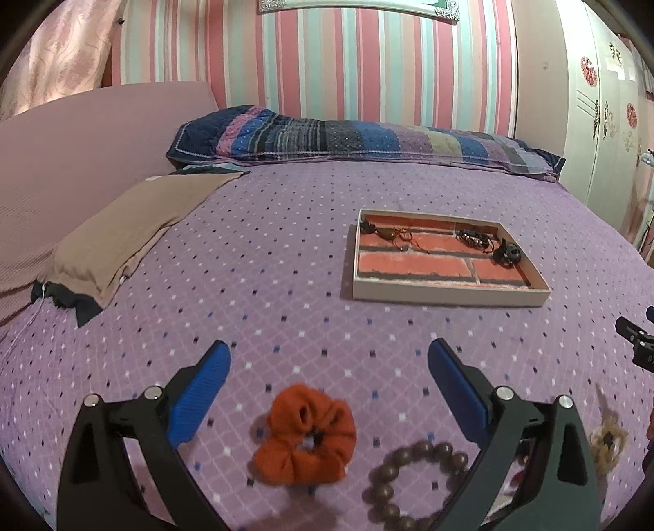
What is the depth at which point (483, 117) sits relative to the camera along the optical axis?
1.366 meters

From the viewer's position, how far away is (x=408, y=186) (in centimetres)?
73.5

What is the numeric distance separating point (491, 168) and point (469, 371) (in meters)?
1.332

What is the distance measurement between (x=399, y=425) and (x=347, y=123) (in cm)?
148.6

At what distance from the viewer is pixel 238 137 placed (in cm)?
106.5

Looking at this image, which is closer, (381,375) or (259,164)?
(381,375)

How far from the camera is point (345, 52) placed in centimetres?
120.5

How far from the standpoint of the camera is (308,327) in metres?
0.304

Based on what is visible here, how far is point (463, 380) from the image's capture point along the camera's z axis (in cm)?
7.7

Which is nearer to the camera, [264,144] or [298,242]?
[298,242]

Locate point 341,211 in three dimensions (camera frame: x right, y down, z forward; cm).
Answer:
(3.5, -13.5, 59.3)

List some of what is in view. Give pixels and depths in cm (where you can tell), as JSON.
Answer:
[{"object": "tan cloth", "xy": [131, 229], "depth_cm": 48.3}, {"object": "orange scrunchie", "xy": [307, 435]}, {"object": "brown bead bracelet", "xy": [413, 482]}, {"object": "striped pillow", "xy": [360, 141], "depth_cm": 102.0}, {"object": "shallow tray", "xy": [450, 293], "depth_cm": 31.6}, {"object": "beige scrunchie", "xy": [609, 441]}]

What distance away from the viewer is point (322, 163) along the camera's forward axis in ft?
3.294

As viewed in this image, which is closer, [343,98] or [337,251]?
[337,251]

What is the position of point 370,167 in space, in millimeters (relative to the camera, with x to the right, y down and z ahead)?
(174, -406, 951)

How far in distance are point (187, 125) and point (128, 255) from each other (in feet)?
3.223

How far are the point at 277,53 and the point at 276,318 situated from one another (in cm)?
177.4

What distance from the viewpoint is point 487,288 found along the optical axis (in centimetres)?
30.4
